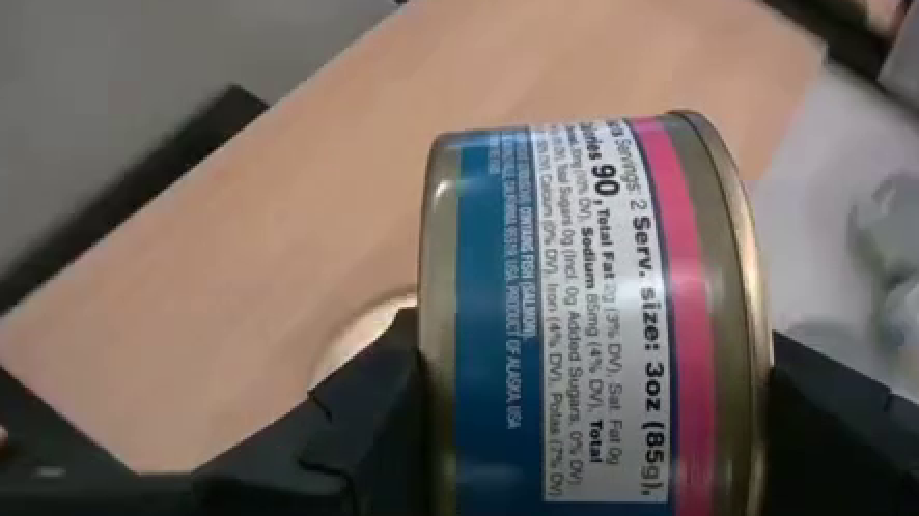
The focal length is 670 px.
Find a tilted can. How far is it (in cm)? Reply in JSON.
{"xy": [579, 357], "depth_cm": 8.0}
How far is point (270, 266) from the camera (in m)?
0.24
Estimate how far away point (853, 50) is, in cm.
62.5
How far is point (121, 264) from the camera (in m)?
0.23
